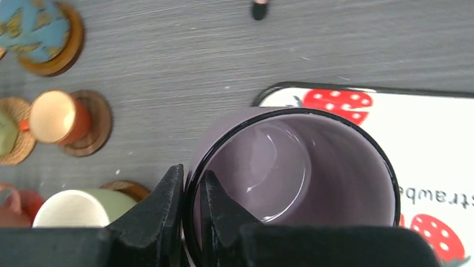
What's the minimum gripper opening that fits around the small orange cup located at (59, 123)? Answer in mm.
Looks like 71 mm.
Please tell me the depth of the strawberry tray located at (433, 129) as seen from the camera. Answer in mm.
Depth: 315 mm.
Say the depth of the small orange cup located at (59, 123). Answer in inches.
It's about 13.9 in away.
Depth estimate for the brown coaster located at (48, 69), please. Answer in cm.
It's about 42.8 cm away.
